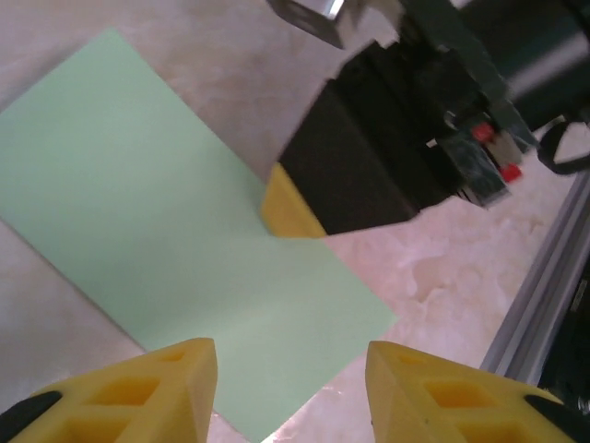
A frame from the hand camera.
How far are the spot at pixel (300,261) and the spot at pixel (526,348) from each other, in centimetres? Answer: 21.2
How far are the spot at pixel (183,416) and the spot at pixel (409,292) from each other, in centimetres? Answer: 21.1
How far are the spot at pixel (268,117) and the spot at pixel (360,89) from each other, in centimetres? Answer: 12.4
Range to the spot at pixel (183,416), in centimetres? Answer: 6.9
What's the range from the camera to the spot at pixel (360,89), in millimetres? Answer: 124
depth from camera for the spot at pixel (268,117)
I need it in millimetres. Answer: 239
